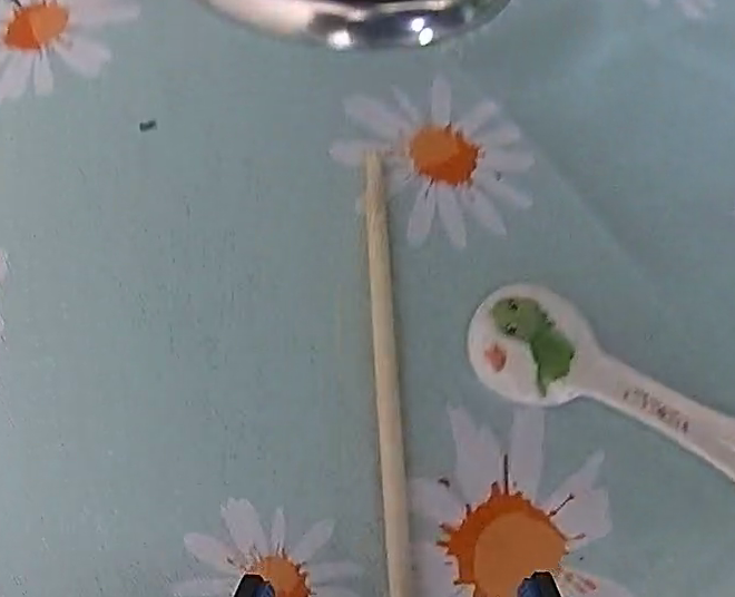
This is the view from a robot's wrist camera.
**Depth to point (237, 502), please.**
around 14.0cm

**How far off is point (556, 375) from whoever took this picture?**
around 16.3cm

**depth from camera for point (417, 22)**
around 19.9cm

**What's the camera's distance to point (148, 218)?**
around 16.5cm

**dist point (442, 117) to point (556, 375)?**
around 7.9cm

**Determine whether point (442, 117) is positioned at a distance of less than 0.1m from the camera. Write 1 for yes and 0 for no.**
0

